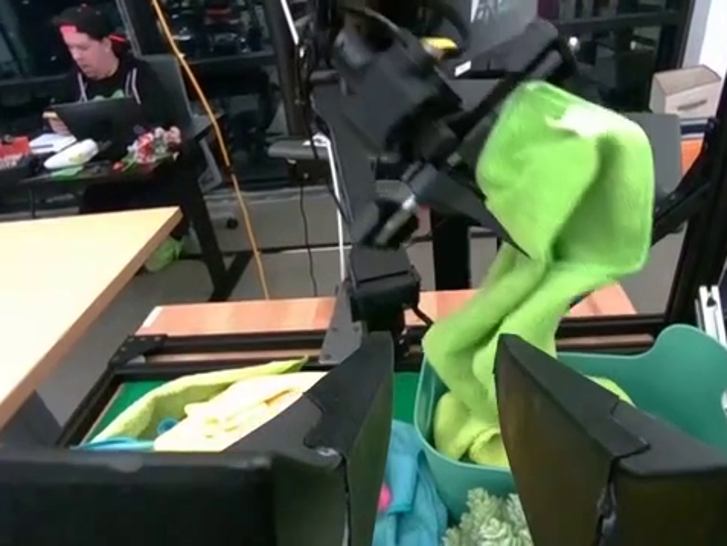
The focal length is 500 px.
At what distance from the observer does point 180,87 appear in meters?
2.502

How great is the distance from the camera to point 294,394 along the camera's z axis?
46.7 cm

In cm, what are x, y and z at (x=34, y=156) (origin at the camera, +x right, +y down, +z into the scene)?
(-124.3, -44.1, 193.1)

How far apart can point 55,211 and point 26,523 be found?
7.116 feet

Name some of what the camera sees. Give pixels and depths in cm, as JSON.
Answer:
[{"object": "tub", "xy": [669, 378], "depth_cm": 46.9}]

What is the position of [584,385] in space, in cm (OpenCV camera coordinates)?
(3.6, 1.8, 7.7)

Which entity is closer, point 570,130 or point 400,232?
point 570,130

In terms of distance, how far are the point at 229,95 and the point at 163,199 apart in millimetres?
1513

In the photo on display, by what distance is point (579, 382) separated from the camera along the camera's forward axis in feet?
0.258

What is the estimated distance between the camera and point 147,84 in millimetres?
2338

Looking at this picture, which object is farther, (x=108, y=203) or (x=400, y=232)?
(x=108, y=203)

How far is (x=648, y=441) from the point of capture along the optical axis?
2.35 inches

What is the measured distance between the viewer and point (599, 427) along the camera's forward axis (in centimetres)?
6.4

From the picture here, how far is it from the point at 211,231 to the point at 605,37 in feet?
8.684

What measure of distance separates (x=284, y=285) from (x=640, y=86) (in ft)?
8.526

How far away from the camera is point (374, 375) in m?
0.084

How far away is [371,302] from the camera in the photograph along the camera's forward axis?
0.555 metres

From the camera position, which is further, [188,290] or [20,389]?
[188,290]
